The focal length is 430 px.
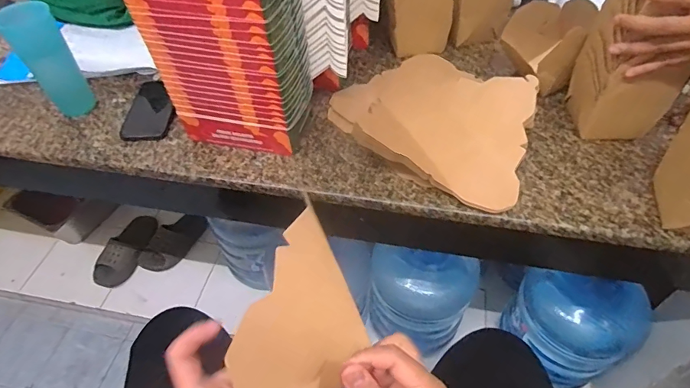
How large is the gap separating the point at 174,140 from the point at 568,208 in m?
0.590

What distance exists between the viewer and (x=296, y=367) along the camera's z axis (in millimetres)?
373

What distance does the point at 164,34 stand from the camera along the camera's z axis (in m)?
0.506

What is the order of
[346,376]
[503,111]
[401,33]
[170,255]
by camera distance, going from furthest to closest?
1. [170,255]
2. [401,33]
3. [503,111]
4. [346,376]

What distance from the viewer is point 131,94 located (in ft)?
2.473

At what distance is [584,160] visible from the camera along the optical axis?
2.052 feet

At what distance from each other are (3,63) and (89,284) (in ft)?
2.746

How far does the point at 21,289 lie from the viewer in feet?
4.616

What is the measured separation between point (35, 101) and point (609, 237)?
3.047 feet

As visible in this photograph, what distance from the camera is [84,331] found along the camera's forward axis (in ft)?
4.481

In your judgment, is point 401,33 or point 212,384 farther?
point 401,33

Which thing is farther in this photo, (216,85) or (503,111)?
(503,111)

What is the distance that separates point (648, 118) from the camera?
60.2 cm

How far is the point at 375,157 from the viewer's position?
63.7 centimetres

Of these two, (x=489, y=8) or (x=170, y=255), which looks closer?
(x=489, y=8)

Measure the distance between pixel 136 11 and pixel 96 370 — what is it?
121.2 cm

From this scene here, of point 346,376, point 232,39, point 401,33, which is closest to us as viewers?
point 346,376

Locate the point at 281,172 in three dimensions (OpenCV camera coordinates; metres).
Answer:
(-0.094, -0.032, 0.628)

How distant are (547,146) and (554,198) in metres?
0.103

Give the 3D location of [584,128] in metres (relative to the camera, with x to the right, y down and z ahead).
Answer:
(0.354, -0.097, 0.628)

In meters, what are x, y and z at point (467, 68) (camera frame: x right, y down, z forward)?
(0.228, -0.235, 0.795)

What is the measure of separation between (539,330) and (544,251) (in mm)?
196

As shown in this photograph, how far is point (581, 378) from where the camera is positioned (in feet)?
3.525
